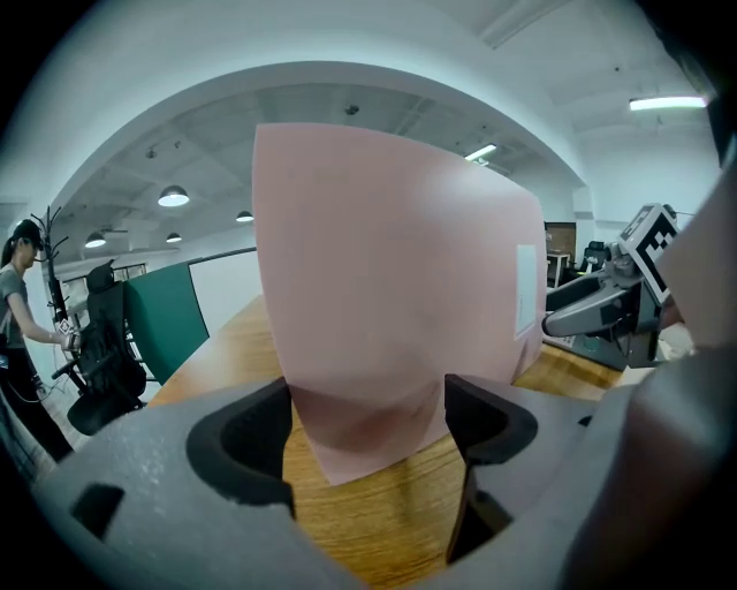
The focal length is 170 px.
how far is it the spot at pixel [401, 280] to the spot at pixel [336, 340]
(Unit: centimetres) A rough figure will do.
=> 5 centimetres
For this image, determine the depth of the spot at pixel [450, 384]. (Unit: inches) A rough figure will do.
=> 4 inches
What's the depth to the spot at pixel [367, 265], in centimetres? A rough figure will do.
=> 9 centimetres
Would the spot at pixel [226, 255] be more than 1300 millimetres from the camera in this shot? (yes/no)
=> no
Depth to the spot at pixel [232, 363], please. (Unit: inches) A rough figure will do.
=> 10 inches
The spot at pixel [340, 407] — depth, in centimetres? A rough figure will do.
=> 10 centimetres
